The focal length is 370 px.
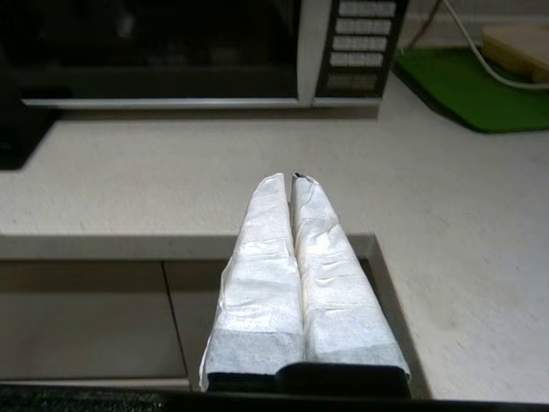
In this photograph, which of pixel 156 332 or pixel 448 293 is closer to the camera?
pixel 448 293

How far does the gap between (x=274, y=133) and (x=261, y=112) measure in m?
0.054

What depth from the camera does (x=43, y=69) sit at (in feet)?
1.395

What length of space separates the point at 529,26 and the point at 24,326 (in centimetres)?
100.6

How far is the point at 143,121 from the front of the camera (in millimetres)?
474

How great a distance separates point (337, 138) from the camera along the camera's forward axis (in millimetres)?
455

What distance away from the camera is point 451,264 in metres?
0.332

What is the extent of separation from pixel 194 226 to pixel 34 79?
0.962ft

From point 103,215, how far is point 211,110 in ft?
0.707

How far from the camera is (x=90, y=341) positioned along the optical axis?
493mm

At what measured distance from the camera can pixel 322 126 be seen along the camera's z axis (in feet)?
1.553

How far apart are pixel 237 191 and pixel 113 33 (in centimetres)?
23.6

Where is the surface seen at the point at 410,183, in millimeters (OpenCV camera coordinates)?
(144, -23, 400)

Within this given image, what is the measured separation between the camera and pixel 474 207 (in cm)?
38.1

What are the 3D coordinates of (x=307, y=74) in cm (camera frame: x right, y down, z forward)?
(4.0, -16.4, 46.2)

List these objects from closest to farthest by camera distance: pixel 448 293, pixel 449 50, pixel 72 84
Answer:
pixel 448 293, pixel 72 84, pixel 449 50

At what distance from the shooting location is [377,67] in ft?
1.520

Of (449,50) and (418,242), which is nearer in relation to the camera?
(418,242)

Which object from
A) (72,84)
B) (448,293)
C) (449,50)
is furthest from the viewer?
(449,50)

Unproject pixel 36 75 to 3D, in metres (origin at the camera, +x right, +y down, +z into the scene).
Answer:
(-0.291, -0.159, 0.429)

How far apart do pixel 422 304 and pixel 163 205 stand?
252 mm

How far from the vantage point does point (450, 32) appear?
794mm

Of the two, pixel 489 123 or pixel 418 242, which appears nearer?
pixel 418 242
